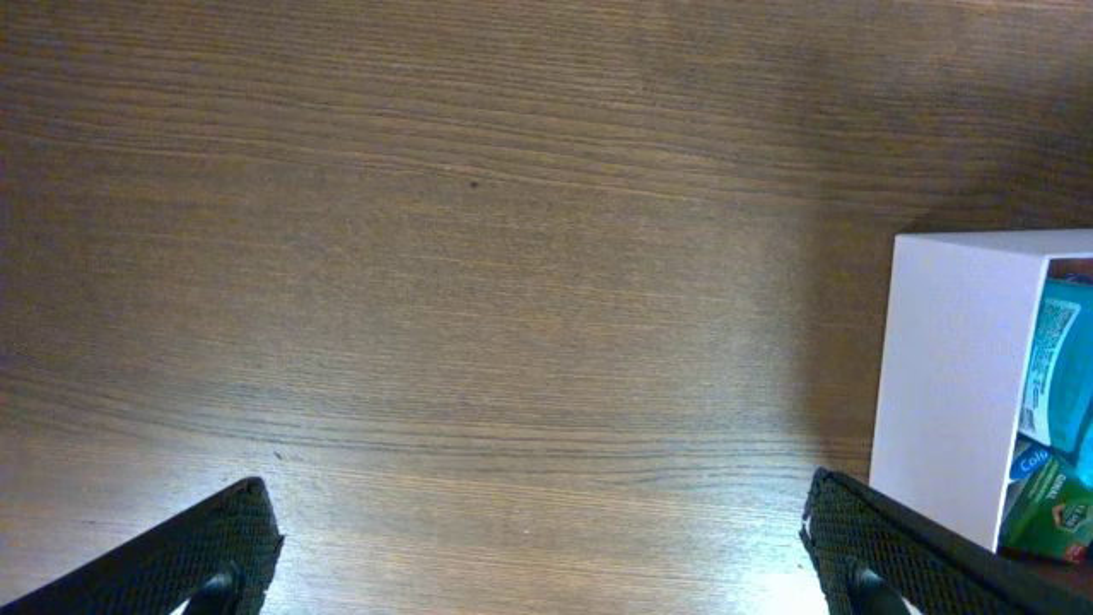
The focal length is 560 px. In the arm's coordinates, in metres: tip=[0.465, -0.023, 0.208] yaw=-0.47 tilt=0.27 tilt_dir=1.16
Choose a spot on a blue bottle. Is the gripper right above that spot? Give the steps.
Blue bottle: at (1056, 412)
Where the gripper would land: (554, 296)
Gap right in the image ~ 0.194 m
Gap up in the image ~ -0.026 m
Image right, in the arm's axes = (cos(yaw), sin(yaw)) = (cos(-0.47), sin(-0.47)) = (0.892, -0.453)
Image up, in the arm's axes = (-sin(yaw), cos(yaw)) = (0.453, 0.892)
Move = gap right * image right + gap up * image up = 0.194 * (0.892, -0.453) + (-0.026) * (0.453, 0.892) = (0.161, -0.111) m
Target = tip + move = (0.465, -0.023) + (0.161, -0.111) = (0.626, -0.134) m
Distance to move = sqrt(0.161**2 + (-0.111)**2) = 0.196 m
Lined up (within 0.02 m)? 0.196 >= 0.02, so no
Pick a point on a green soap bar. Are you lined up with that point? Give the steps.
Green soap bar: at (1049, 497)
Where the gripper would land: (554, 296)
Gap right in the image ~ 0.268 m
Gap up in the image ~ -0.102 m
Image right, in the arm's axes = (cos(yaw), sin(yaw)) = (cos(-0.47), sin(-0.47)) = (0.892, -0.453)
Image up, in the arm's axes = (-sin(yaw), cos(yaw)) = (0.453, 0.892)
Move = gap right * image right + gap up * image up = 0.268 * (0.892, -0.453) + (-0.102) * (0.453, 0.892) = (0.193, -0.212) m
Target = tip + move = (0.465, -0.023) + (0.193, -0.212) = (0.658, -0.235) m
Distance to move = sqrt(0.193**2 + (-0.212)**2) = 0.287 m
Lined up (within 0.02 m)? 0.287 >= 0.02, so no
